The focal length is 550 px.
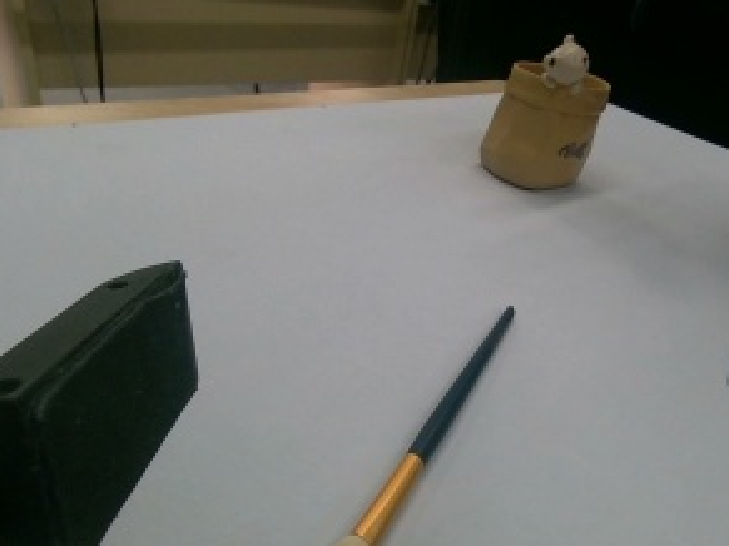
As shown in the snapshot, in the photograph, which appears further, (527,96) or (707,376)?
(527,96)

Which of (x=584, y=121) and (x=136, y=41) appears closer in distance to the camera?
(x=584, y=121)

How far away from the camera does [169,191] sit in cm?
31.7

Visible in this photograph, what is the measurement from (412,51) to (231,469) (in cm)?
200.1

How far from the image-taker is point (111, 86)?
1488 mm

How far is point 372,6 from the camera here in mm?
1830

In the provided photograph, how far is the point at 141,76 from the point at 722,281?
1553mm

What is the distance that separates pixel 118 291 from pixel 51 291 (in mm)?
173

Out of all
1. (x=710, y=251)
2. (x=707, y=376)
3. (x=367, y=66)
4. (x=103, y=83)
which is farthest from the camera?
(x=367, y=66)

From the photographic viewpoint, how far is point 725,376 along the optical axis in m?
0.242

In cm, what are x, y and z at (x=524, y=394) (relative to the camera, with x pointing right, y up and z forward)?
(6.5, -4.9, 21.6)

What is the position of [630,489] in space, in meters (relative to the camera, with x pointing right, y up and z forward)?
(0.094, -0.076, 0.184)

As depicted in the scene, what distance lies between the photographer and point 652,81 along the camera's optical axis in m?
0.971

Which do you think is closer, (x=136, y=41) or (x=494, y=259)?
(x=494, y=259)

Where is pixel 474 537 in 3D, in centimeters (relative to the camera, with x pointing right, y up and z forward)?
(3.4, -8.1, 16.2)

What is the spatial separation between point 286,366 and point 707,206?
1.262 feet

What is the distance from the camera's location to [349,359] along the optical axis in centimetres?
22.1

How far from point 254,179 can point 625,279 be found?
23.2 cm

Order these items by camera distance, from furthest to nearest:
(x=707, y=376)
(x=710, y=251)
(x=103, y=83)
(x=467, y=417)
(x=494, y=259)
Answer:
(x=103, y=83) → (x=710, y=251) → (x=494, y=259) → (x=707, y=376) → (x=467, y=417)

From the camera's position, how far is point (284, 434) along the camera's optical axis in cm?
18.6

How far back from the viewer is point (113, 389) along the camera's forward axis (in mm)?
72

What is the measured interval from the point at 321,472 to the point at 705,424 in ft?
0.525

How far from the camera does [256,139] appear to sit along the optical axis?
1.319ft
